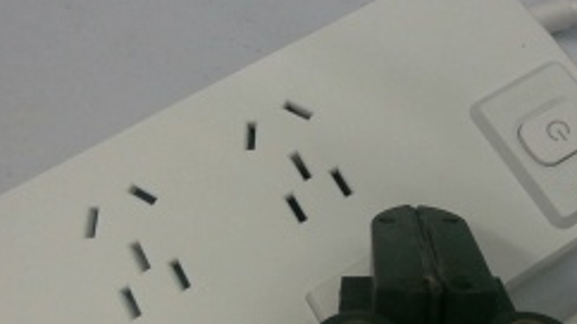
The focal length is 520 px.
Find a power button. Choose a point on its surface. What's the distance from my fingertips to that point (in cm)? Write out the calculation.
Where the fingertips would meet: pixel (409, 248), depth ~ 11.2 cm
Power button: pixel (556, 127), depth ~ 12.8 cm
Ahead = object depth - fingertip depth = 12.8 - 11.2 = 1.6 cm
Right of the fingertips ~ 3.8 cm
Down from the fingertips ~ -2.9 cm
Total distance = sqrt(ahead**2 + right**2 + down**2) = sqrt(1.6**2 + 3.8**2 + (-2.9)**2) = 5.0 cm
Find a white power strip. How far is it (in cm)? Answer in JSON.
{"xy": [118, 294], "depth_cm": 12.1}
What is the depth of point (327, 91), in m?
0.137
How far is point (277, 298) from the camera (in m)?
0.119
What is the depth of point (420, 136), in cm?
13.1
